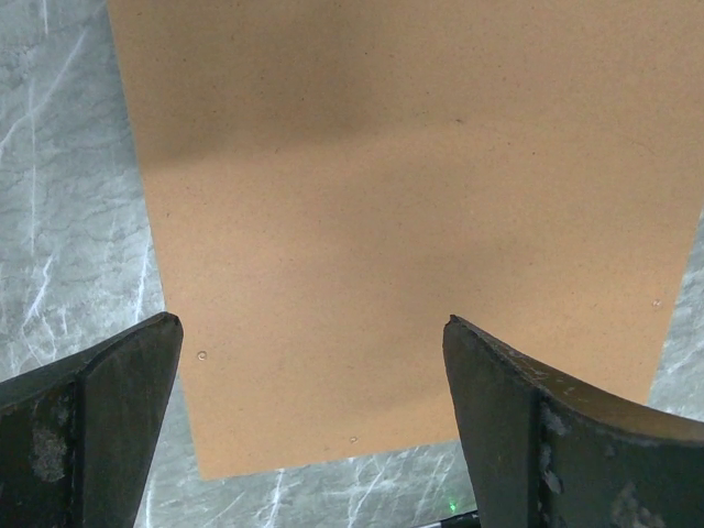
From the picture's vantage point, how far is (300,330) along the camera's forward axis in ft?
0.852

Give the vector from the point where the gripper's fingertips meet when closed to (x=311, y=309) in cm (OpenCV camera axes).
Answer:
(-0.8, 0.6, 10.8)

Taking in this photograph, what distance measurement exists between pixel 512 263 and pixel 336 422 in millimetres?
141

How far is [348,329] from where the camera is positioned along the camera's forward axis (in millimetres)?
266

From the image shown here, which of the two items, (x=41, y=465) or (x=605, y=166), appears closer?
(x=41, y=465)

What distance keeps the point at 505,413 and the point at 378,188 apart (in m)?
0.156

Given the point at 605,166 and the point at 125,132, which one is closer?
the point at 125,132

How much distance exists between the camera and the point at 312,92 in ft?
0.702

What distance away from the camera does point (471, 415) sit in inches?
4.76

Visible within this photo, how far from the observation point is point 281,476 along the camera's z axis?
0.995 feet

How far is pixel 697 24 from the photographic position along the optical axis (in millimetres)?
239

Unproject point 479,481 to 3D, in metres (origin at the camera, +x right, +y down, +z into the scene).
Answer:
(0.031, 0.053, 0.116)

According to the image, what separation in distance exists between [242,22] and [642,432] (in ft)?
0.660

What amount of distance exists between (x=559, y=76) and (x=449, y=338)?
163mm

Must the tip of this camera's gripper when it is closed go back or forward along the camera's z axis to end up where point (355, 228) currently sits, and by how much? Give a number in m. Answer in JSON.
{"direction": "forward", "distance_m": 0.095}

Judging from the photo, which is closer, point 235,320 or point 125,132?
point 125,132

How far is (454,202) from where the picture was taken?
24.9 cm

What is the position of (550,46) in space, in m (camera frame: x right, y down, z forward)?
(0.094, -0.103, 0.229)

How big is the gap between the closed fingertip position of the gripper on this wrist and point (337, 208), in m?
0.100

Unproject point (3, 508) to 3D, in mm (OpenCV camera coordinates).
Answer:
(-51, 36, 66)

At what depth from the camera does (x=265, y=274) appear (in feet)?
0.796

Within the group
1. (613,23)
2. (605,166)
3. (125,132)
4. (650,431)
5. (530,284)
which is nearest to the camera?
(650,431)

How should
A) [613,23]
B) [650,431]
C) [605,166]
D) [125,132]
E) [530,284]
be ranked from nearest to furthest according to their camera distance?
[650,431], [125,132], [613,23], [605,166], [530,284]

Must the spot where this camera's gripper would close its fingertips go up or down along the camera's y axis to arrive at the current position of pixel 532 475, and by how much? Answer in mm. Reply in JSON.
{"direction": "down", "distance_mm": 19}

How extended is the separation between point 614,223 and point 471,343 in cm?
19.9

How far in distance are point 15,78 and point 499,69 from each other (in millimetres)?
213

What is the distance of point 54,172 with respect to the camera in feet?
0.674
